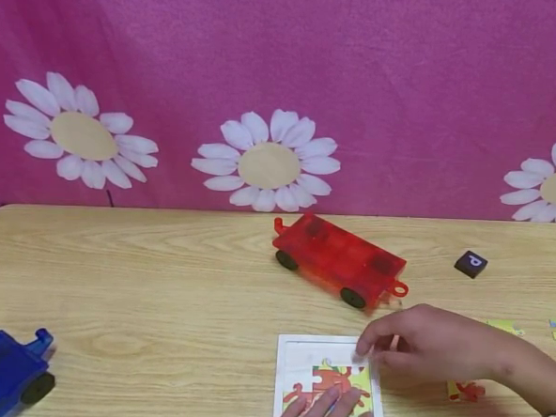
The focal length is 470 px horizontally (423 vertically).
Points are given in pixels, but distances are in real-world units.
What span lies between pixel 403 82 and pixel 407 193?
0.19 m

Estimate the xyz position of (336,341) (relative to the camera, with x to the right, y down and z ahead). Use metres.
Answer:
(0.066, 0.164, 0.520)

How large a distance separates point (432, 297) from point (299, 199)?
227 millimetres

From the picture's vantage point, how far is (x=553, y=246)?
0.62 metres

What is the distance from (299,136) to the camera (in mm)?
569

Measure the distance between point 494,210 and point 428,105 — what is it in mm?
224

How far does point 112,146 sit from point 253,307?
279 millimetres

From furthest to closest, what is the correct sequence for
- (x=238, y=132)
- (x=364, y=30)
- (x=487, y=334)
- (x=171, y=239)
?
(x=171, y=239) > (x=238, y=132) > (x=364, y=30) > (x=487, y=334)

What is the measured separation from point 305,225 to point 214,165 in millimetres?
143

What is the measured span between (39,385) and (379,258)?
0.39 metres

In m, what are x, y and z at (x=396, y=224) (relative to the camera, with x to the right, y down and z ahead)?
(0.168, 0.025, 0.653)

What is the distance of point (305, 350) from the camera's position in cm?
51.3

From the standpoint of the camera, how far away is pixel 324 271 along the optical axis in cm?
55.9

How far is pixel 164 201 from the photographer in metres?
0.68

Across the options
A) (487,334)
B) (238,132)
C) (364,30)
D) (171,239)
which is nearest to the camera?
(487,334)

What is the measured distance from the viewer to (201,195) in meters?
0.65

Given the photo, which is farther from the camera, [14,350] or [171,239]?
[171,239]

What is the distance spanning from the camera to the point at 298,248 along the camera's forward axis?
1.904ft

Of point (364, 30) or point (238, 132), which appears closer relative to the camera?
point (364, 30)

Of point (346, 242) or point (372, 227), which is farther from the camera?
point (372, 227)

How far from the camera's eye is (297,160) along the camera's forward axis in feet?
1.96

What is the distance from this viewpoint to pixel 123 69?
47.8 cm

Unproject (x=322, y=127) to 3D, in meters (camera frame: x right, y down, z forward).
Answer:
(0.054, -0.107, 0.556)
